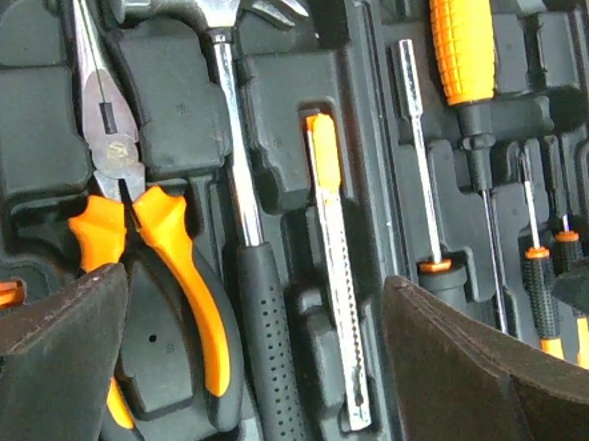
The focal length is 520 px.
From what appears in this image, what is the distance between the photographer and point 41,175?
15.7cm

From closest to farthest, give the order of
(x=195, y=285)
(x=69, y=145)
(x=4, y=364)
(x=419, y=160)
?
(x=4, y=364)
(x=69, y=145)
(x=195, y=285)
(x=419, y=160)

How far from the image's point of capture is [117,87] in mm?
173

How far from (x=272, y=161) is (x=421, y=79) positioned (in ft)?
0.305

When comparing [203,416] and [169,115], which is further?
[203,416]

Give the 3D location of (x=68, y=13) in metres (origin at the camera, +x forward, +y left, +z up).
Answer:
(0.173, 0.078, 0.071)

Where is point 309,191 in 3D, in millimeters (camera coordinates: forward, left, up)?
(207, -6, 12)

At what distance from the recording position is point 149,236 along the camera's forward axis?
175 mm

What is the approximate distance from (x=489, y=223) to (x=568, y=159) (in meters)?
0.066

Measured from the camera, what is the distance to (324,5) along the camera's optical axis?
0.689 ft

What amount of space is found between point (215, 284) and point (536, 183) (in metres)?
0.177

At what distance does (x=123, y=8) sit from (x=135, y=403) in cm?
13.6

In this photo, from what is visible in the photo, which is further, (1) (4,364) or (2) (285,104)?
(2) (285,104)

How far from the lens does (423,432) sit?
11.3 centimetres

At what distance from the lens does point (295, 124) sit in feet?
0.656

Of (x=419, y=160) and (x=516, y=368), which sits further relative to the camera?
(x=419, y=160)

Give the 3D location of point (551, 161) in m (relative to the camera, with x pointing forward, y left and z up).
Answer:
(0.278, -0.132, 0.030)

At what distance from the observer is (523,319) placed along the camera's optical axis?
0.266 m

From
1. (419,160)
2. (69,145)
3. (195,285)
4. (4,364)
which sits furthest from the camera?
(419,160)

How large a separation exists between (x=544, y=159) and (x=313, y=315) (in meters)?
0.157

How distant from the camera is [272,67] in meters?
0.196

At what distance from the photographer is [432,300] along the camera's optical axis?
0.400 ft

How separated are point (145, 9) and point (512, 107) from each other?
20.1cm
